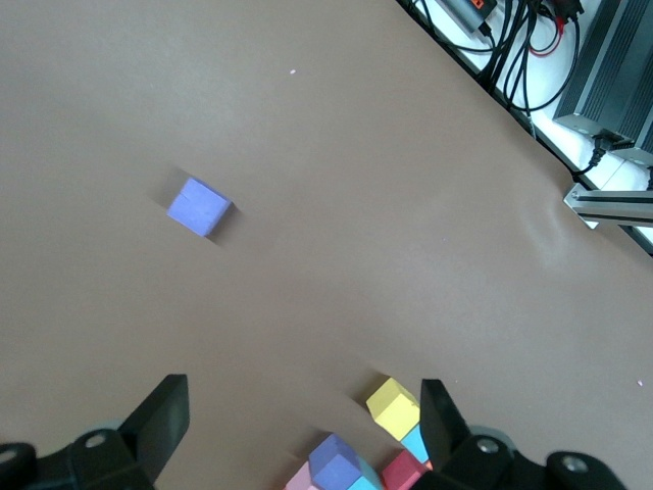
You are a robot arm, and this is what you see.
Question: will need to grip the loose purple cube, how wide is it
Tell me briefly.
Answer: Looks like 0.068 m.

Question: What's the camera depth reading for the loose purple cube? Tell me briefly.
Answer: Depth: 0.549 m.

